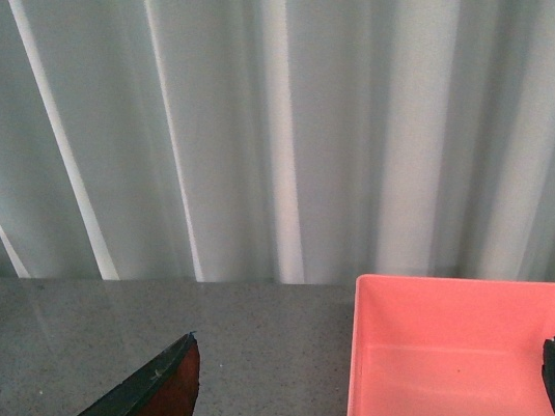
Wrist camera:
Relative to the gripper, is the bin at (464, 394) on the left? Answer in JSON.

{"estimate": false}

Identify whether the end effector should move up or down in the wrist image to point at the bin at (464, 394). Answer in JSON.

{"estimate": "down"}

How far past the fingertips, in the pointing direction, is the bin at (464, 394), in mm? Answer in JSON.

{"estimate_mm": 248}

